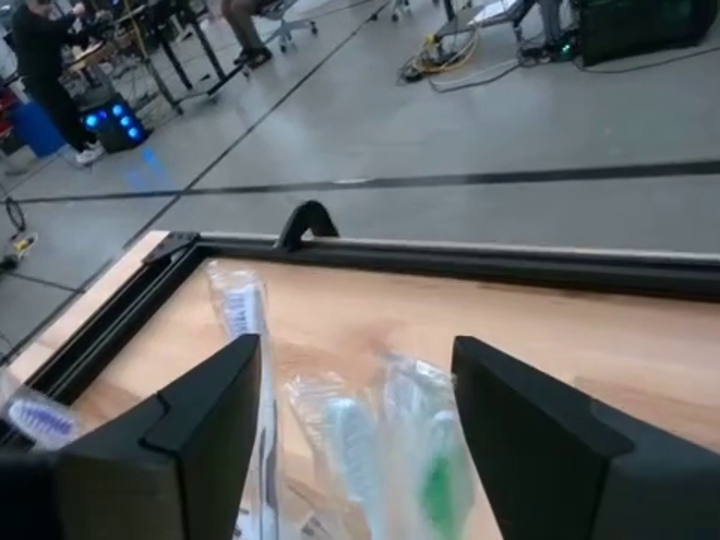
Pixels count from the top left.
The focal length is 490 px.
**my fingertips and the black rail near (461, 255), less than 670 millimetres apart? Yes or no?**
Yes.

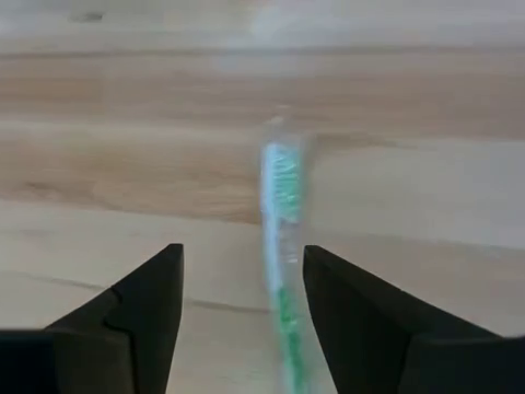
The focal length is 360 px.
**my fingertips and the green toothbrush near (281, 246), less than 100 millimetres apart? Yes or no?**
Yes.

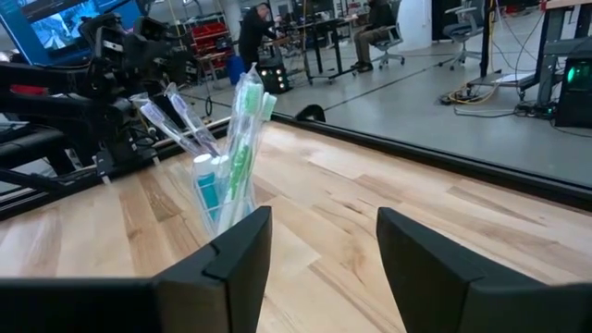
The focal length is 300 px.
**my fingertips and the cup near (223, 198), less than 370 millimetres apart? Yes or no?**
Yes.

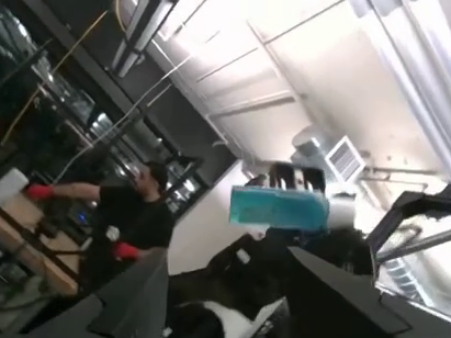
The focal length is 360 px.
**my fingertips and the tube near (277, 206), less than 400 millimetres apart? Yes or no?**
Yes.

